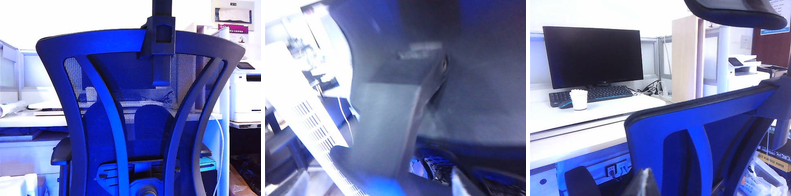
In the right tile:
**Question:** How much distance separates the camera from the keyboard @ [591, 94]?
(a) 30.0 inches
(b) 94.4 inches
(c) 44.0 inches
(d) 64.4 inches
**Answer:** (c)

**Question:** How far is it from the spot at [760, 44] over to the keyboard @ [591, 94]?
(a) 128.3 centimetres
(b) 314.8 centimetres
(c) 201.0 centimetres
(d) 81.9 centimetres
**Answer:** (c)

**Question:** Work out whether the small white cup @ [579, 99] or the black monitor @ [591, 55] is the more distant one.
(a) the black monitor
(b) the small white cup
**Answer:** (a)

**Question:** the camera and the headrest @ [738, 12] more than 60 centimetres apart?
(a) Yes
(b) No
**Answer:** (b)

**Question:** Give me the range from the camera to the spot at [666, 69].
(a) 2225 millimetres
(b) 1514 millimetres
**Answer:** (b)

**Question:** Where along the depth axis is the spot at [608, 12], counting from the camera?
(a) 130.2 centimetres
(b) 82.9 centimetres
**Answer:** (a)

